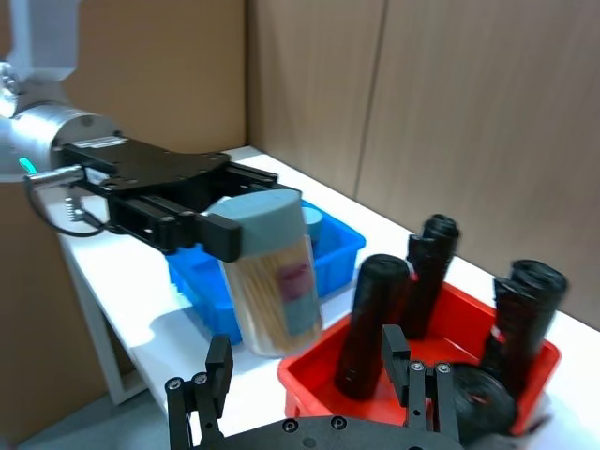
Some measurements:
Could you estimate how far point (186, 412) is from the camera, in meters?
About 0.127 m.

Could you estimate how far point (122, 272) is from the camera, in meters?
About 0.525 m.

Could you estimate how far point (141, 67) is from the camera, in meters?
About 0.728 m.

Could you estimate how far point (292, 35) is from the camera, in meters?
About 0.749 m.

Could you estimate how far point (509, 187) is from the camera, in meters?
About 0.532 m.

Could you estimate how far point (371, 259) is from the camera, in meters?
About 0.319 m.

